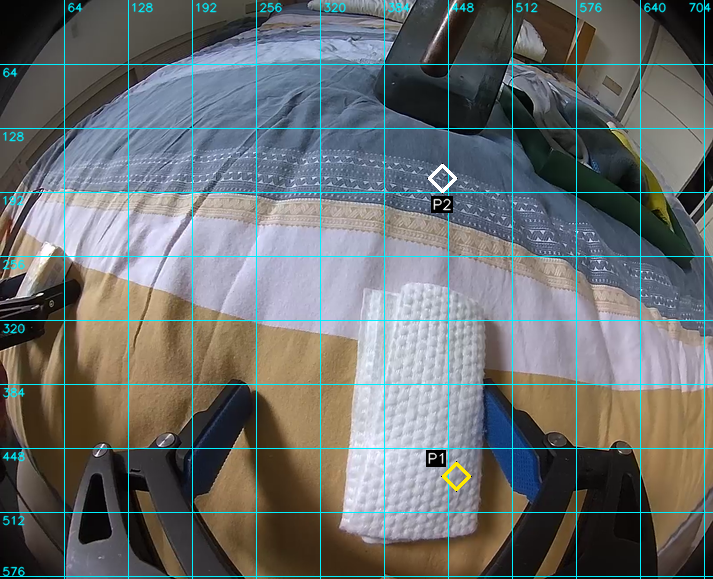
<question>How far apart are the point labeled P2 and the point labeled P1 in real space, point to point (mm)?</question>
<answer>~178 mm</answer>
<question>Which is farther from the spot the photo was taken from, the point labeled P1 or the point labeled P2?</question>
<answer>the point labeled P2</answer>
